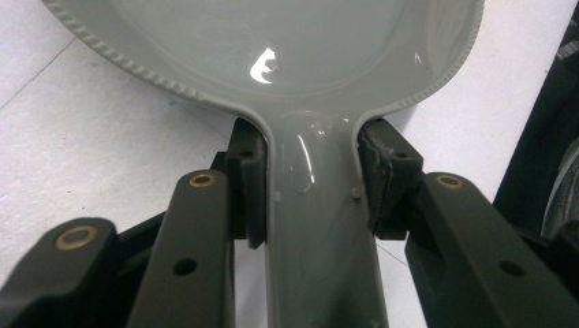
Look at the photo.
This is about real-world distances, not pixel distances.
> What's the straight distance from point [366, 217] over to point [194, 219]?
4.9cm.
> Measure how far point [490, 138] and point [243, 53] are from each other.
13.9cm.
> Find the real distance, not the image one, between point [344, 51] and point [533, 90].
13.0cm.
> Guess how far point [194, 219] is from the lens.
6.5cm.
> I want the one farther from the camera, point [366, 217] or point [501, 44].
Point [501, 44].
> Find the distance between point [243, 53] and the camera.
11.8cm.
